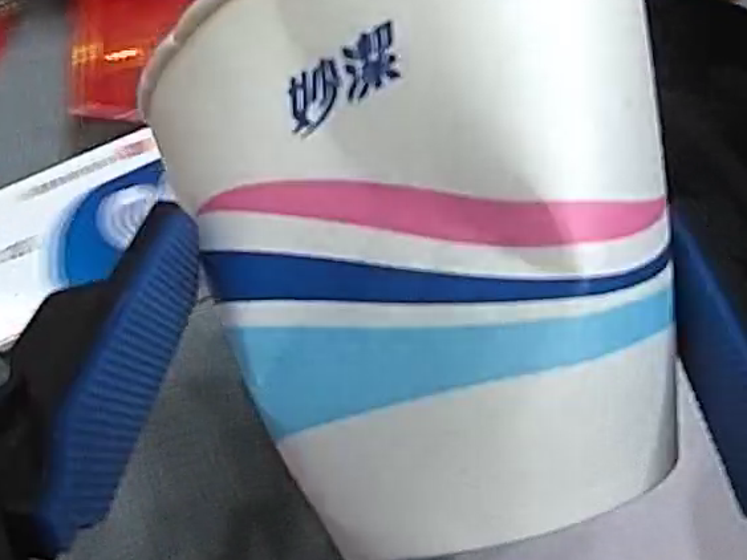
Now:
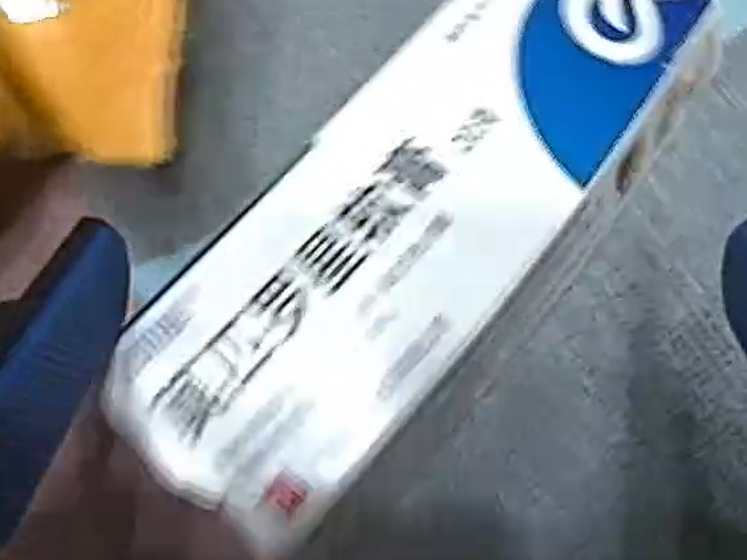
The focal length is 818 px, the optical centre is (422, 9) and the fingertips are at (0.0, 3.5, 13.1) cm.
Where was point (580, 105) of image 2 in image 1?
[89, 258]
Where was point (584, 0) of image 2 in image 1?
[123, 199]
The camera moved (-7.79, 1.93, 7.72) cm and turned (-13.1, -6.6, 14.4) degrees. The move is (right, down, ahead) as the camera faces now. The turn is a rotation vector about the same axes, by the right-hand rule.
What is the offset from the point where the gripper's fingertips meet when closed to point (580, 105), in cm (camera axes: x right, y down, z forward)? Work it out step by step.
In image 1: (89, 258)
Lens distortion: too large to triangulate
Depth by eye ≈ 13.8 cm
Right of the camera = (x - centre x) × depth / focal length = (580 - 422) × 13.8 / 818 = 2.7 cm
Down from the camera = (y - centre y) × depth / focal length = (105 - 9) × 13.8 / 818 = 1.6 cm
Offset = (right, down, depth) - fingertips = (2.7, 1.6, 13.8) - (0.0, 3.5, 13.1) = (2.7, -1.9, 0.7) cm
Between the fingers? maybe
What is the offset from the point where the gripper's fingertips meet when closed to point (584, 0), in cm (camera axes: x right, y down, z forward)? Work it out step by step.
In image 1: (123, 199)
Lens distortion: noticeable, but triangulation still works here
Without the rotation = (123, 199) rotated by (13.1, 6.6, -14.4) degrees = (263, 60)
Disparity in x = 263 - 584 = -321 px
Pixels from centre = 263 - 422 = -159 px
Depth = (focal length × move right - pixels from centre × move ahead) / disparity = (818 × (-7.79) - (-159) × 7.72) / (-321) = (-6372.22 - (-1227.48)) / (-321) = -5144.74 / (-321) = 16.0 cm
Right of the camera = (x - centre x) × depth / focal length = (584 - 422) × 16.0 / 818 = 3.2 cm
Down from the camera = (y - centre y) × depth / focal length = (0 - 9) × 16.0 / 818 = -0.2 cm
Offset = (right, down, depth) - fingertips = (3.2, -0.2, 16.0) - (0.0, 3.5, 13.1) = (3.2, -3.7, 2.9) cm
Between the fingers? no
